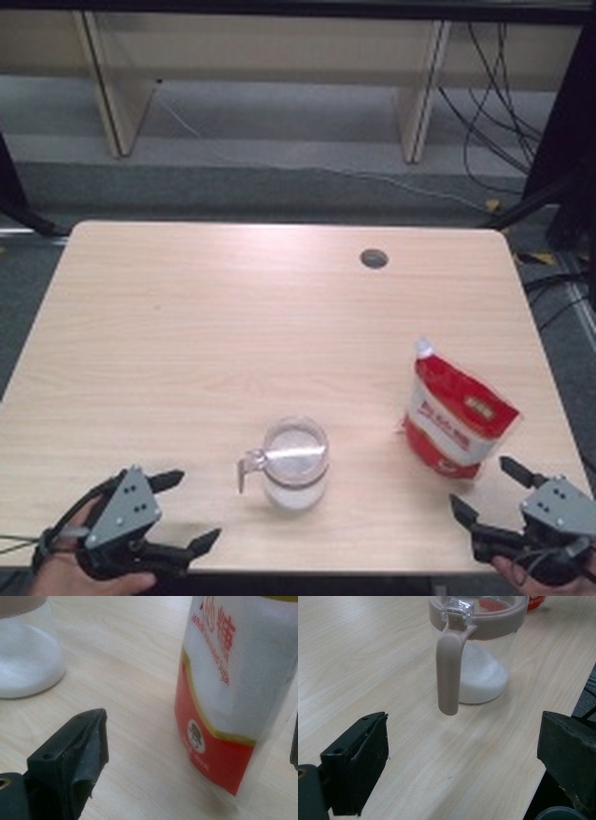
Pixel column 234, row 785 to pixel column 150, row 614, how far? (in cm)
29.7 centimeters
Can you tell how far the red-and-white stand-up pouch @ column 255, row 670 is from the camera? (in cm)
10.0 centimeters
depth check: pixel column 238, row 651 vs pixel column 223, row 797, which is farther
Pixel column 223, row 797
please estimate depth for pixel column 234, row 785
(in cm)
15.3 centimeters
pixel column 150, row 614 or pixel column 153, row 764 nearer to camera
Pixel column 153, row 764
